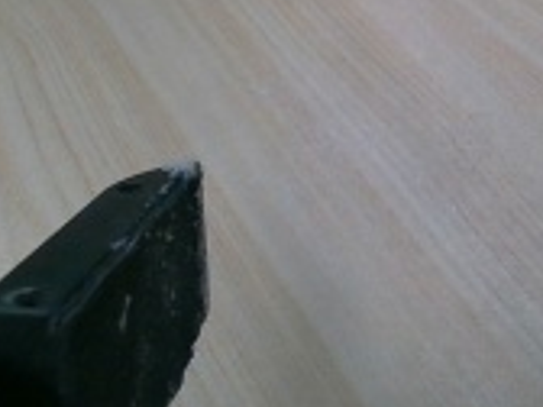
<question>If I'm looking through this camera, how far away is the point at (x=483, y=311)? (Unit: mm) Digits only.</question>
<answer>137</answer>
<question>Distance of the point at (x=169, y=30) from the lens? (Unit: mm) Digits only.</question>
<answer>187</answer>
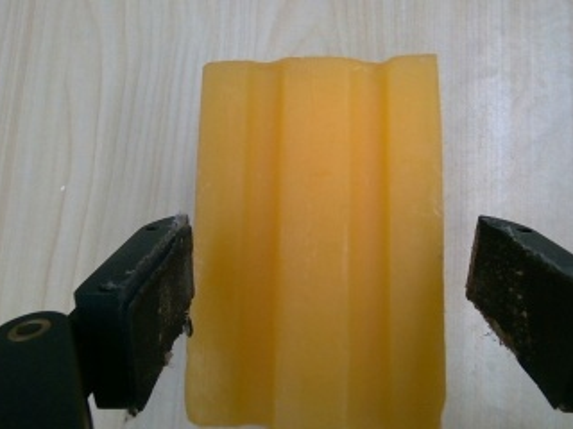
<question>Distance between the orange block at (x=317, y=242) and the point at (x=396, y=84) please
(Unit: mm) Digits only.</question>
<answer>51</answer>
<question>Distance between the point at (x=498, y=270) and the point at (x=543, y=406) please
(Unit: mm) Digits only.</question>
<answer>133</answer>
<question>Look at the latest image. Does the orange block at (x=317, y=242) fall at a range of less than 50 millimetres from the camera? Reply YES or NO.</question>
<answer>NO</answer>
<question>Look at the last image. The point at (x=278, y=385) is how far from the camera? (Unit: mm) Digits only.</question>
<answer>105</answer>
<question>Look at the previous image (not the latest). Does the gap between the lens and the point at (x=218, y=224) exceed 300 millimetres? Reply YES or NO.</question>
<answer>NO</answer>
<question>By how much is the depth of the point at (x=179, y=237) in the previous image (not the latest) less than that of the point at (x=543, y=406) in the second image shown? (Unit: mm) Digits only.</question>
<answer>82</answer>
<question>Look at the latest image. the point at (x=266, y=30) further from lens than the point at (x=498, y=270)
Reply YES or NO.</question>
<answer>YES</answer>
